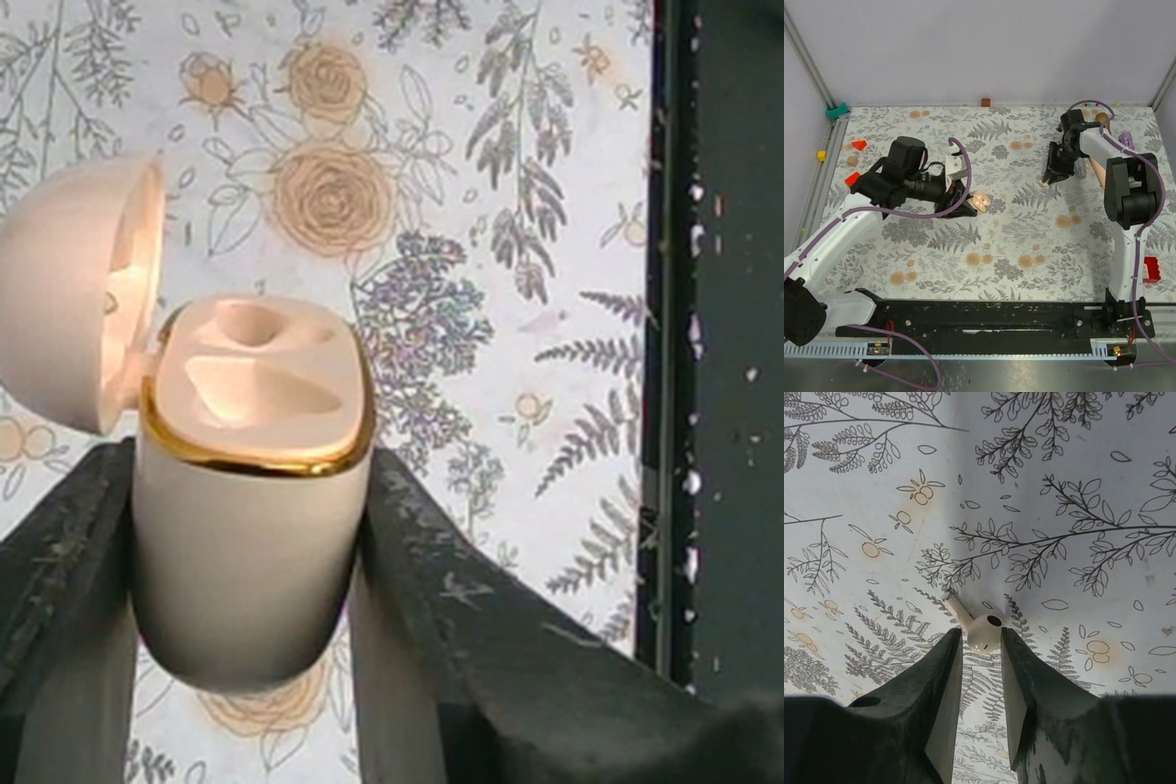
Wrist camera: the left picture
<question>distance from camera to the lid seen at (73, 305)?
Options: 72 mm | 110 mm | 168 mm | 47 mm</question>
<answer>110 mm</answer>
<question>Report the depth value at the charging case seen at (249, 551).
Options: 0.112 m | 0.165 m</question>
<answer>0.112 m</answer>
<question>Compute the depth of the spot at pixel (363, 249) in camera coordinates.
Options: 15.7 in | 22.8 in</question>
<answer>15.7 in</answer>
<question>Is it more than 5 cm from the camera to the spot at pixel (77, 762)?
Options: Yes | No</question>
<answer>Yes</answer>
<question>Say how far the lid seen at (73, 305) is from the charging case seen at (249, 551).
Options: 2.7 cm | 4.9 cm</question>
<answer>2.7 cm</answer>
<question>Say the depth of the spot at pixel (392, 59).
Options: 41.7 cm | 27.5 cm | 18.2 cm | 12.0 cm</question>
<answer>41.7 cm</answer>
